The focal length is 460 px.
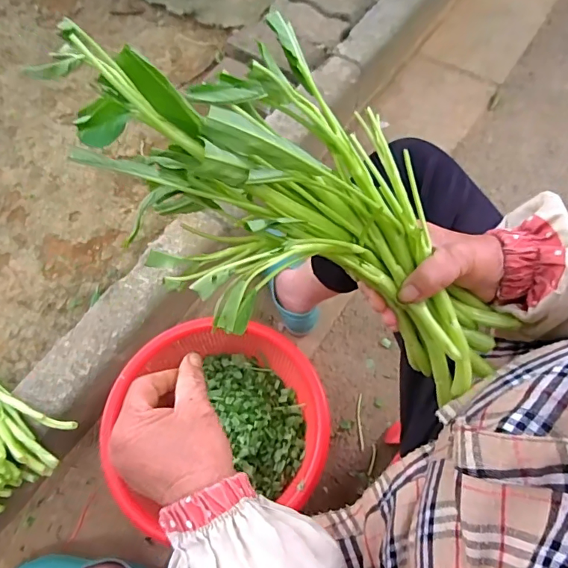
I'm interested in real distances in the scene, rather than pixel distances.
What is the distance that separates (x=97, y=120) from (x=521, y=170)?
3.658 feet

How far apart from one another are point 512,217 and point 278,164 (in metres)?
0.234

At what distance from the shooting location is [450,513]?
0.884 feet

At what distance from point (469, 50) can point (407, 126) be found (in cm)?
31.7

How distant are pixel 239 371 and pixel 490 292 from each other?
535 millimetres

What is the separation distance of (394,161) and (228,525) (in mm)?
274

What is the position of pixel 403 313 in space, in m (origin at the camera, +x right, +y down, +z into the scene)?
(0.094, 0.024, 0.367)

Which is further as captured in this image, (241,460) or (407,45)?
(407,45)

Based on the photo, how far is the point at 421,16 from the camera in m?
1.278

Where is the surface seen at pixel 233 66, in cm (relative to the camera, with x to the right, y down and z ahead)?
(-12.6, -54.4, 117.1)

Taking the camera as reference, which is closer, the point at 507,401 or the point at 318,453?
the point at 507,401

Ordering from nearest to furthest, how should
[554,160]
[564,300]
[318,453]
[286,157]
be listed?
1. [286,157]
2. [564,300]
3. [318,453]
4. [554,160]

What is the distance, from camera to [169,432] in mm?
295

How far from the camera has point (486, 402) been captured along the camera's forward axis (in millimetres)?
307

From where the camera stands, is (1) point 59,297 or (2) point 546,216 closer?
(2) point 546,216

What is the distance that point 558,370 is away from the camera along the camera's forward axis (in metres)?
0.283

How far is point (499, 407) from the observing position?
0.286 m

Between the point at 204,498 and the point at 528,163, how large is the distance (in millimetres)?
1150

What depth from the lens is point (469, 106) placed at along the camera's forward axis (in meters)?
1.241

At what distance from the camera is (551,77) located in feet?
4.152

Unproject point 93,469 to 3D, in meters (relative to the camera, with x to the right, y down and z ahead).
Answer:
(-0.337, 0.329, 0.794)

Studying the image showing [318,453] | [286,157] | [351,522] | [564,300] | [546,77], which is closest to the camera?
[286,157]

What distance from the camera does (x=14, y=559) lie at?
2.365 ft
